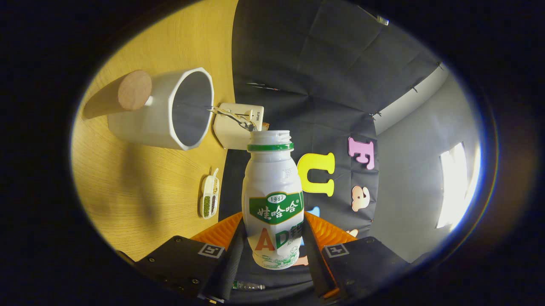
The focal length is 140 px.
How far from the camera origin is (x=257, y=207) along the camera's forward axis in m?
0.10

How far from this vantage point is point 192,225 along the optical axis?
0.32 m

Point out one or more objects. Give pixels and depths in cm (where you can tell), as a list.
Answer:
- round cork coaster (134,90)
- white cup (170,110): 8.5 cm
- bottle (272,199): 10.0 cm
- grey wall (408,182)
- wooden counter (136,187)

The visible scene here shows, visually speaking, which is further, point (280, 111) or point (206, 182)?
point (280, 111)

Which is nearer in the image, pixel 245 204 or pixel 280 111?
pixel 245 204

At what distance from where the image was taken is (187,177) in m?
0.32

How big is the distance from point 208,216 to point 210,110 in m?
0.43

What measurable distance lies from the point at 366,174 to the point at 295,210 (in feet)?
4.34

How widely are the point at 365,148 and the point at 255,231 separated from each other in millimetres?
1474

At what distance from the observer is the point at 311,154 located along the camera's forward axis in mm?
1029

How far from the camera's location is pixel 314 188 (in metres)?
0.94

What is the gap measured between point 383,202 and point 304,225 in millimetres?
2909

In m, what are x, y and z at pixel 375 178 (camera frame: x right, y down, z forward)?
(1.002, 0.235, 1.143)

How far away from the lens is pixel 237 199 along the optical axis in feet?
2.52

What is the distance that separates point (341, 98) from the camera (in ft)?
3.78

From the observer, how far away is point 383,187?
2119mm

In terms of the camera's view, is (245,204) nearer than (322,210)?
Yes

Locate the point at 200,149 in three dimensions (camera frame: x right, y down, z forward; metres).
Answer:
(-0.240, -0.032, 0.398)
